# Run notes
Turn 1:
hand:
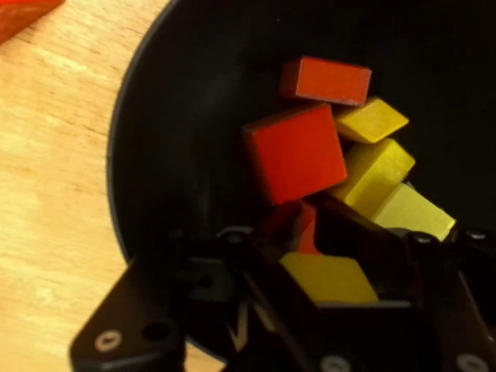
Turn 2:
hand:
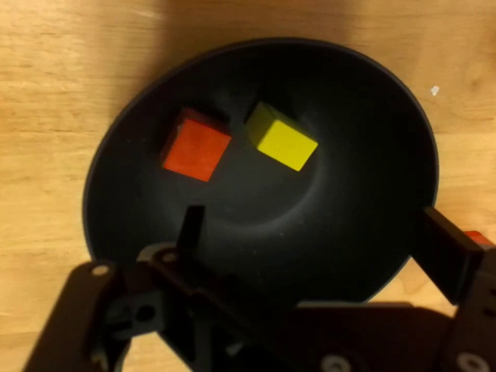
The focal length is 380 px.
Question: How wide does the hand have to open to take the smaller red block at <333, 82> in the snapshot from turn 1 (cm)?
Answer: Close to 1.7 cm.

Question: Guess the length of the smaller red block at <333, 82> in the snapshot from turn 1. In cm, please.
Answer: It's about 3.8 cm long.

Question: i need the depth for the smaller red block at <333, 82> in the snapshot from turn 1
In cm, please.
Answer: 15.9 cm.

